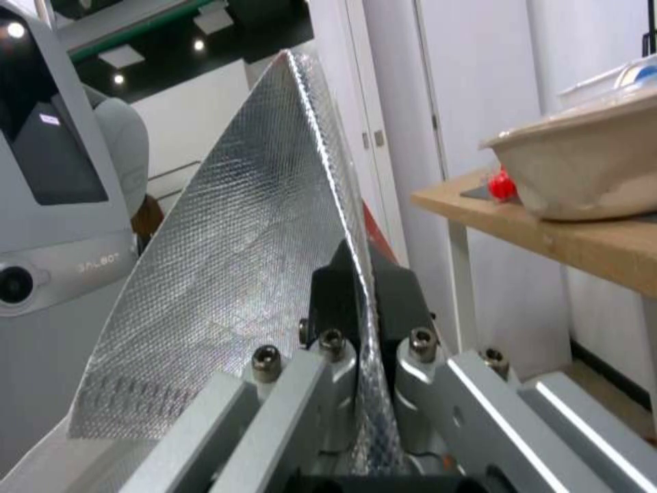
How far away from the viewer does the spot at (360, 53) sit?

42.8 inches

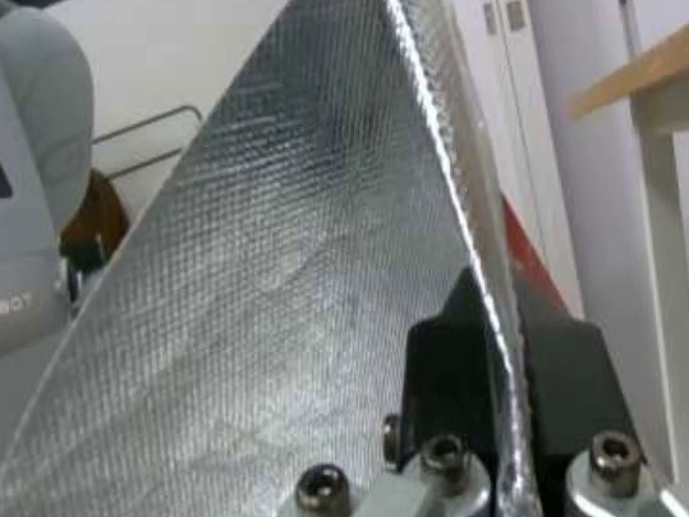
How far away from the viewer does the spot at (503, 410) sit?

3.9 inches

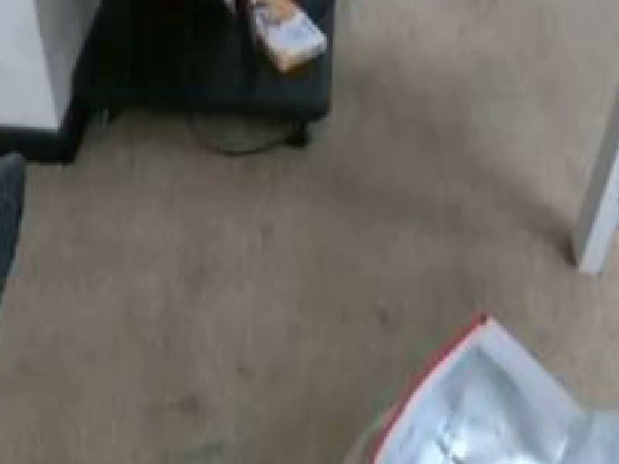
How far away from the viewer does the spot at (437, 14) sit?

55.7 inches

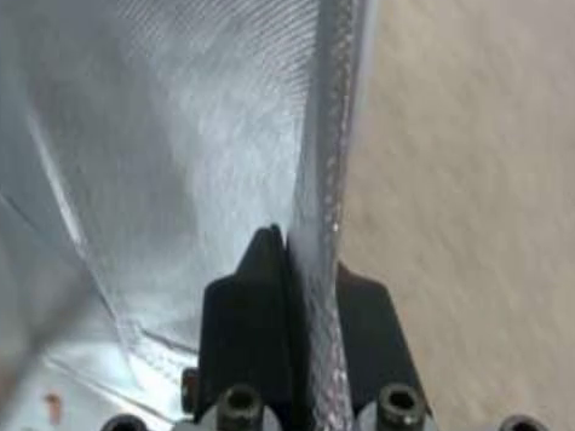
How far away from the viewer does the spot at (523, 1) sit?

27.5 inches

